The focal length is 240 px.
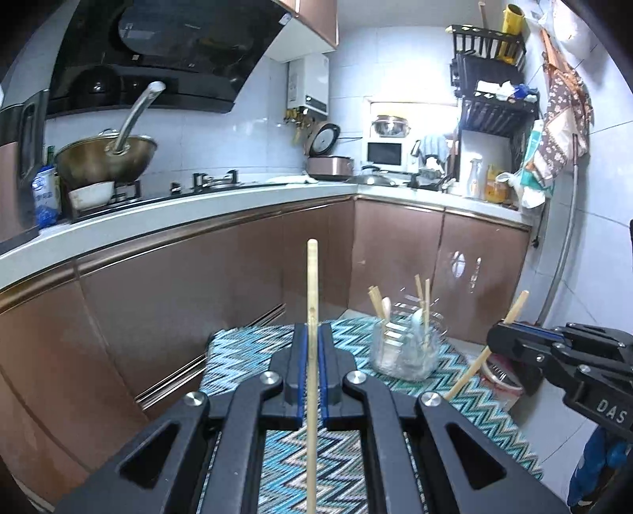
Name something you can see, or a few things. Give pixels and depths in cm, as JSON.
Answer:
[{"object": "white wall tiles", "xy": [257, 131], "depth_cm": 121.5}, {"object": "glossy brown cabinet doors", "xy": [400, 253], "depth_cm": 114.6}]

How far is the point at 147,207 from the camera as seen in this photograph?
35.9cm

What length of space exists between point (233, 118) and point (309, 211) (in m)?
0.740

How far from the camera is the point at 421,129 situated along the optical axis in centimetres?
138.8

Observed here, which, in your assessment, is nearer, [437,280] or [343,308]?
[437,280]

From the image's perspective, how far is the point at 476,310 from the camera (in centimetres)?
100.7

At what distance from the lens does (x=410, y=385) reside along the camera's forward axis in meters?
0.425

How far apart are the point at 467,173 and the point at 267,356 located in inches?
61.03

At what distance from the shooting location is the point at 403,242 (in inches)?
44.10

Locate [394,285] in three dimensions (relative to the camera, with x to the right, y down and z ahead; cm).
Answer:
(42.0, 10.0, 121.4)

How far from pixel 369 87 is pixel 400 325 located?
1729mm

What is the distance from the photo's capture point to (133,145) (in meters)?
0.398

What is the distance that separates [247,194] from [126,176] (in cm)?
34.3

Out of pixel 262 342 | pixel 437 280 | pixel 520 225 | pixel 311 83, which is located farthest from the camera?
pixel 311 83

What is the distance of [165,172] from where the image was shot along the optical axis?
83.5 centimetres

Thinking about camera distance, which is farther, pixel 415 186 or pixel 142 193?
pixel 415 186

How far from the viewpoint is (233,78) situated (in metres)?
0.789

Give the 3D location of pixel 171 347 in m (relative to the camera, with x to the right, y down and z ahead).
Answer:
(-0.317, 0.181, 0.458)
